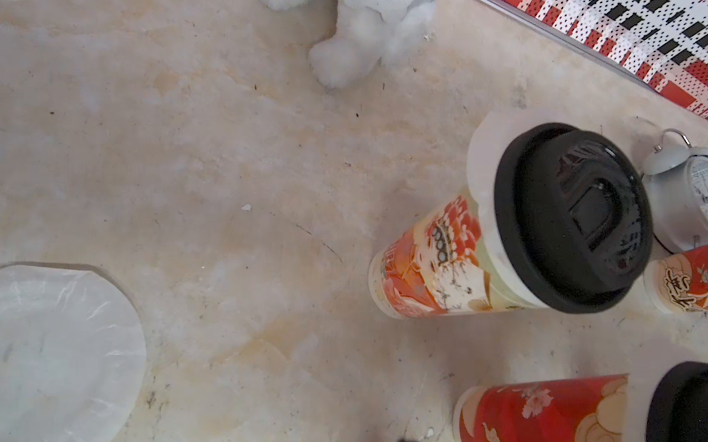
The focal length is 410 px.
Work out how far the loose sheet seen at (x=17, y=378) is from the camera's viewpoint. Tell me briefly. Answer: Estimated at 228 millimeters.
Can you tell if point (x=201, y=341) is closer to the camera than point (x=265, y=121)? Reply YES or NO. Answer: YES
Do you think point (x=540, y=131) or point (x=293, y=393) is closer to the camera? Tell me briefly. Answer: That's point (x=540, y=131).
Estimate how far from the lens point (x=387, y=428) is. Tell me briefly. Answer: Point (x=387, y=428) sits about 312 millimeters away.
